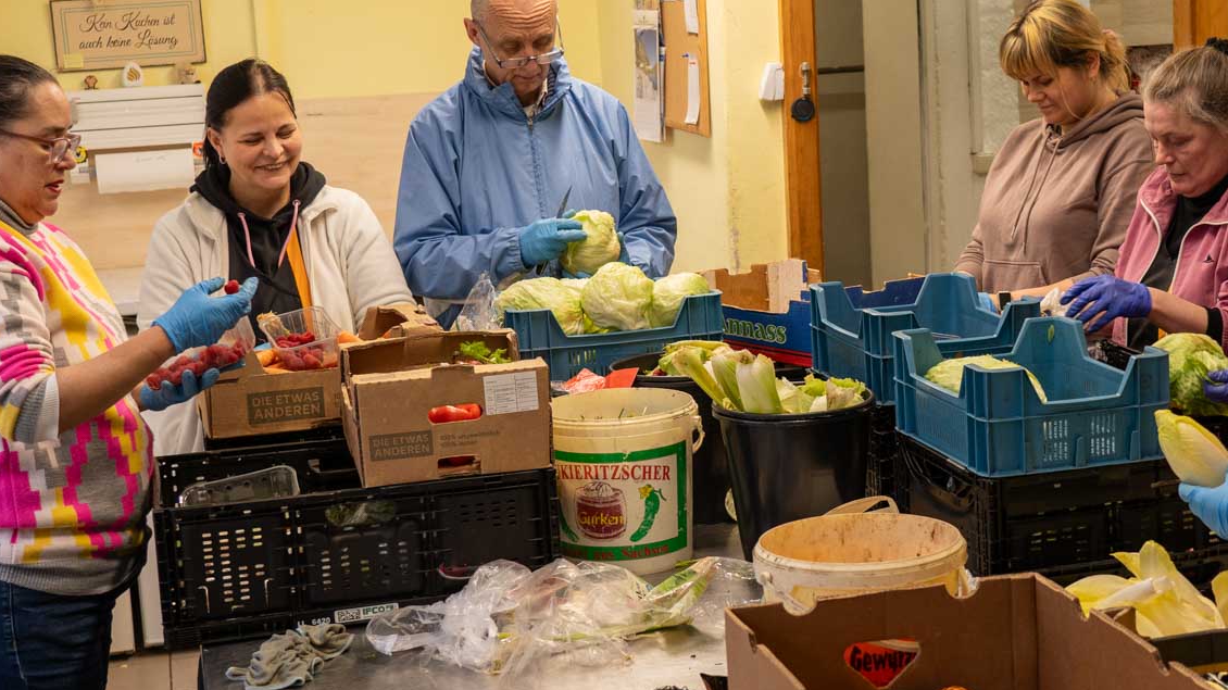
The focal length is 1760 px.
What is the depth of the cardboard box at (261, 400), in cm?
309.8
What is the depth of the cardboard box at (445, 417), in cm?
269.5
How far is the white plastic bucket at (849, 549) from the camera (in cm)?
244.3
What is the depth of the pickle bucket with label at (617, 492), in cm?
285.4
